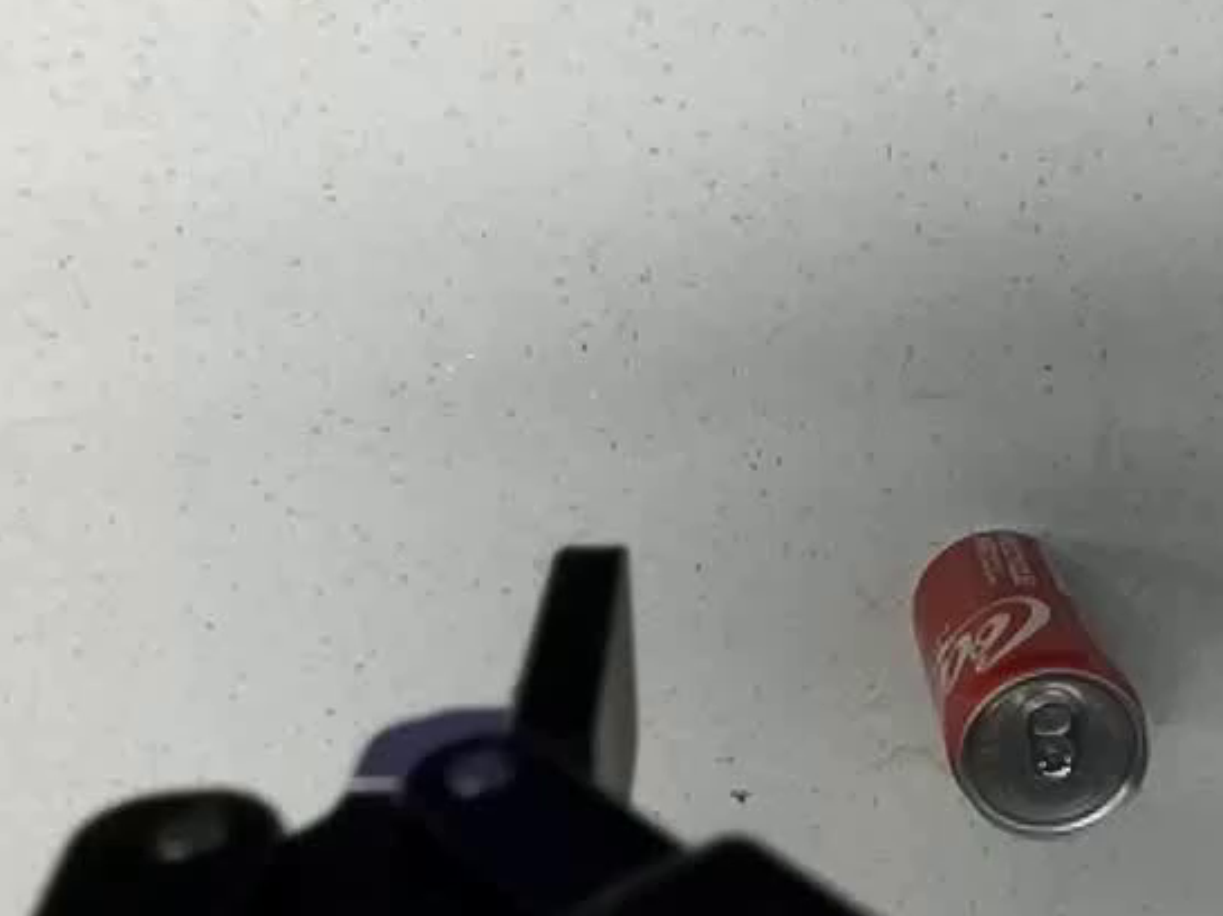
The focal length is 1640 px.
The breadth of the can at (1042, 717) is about 49 millimeters.
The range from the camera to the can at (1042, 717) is 447 millimeters.
